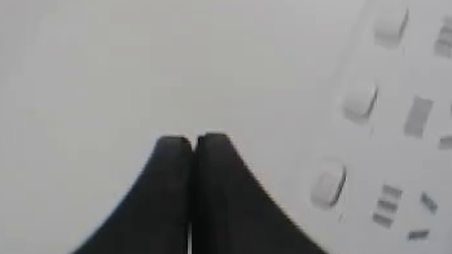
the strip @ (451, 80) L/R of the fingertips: Right.
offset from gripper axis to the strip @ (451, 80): 11.3 cm to the right; 4.5 cm down.
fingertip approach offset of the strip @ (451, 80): 15.6 cm.
